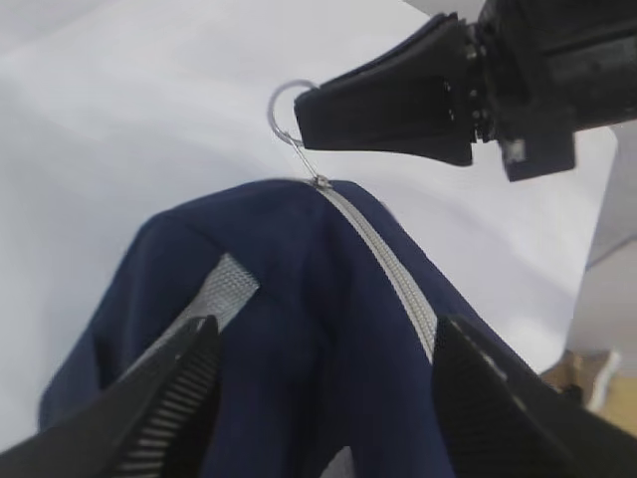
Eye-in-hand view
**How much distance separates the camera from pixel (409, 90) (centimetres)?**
22 centimetres

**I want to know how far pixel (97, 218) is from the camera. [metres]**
0.40 metres

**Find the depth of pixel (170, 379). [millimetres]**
87 millimetres

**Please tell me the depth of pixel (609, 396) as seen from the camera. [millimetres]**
1218 millimetres

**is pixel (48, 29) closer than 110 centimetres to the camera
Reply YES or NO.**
YES

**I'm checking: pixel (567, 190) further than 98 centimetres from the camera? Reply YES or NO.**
NO

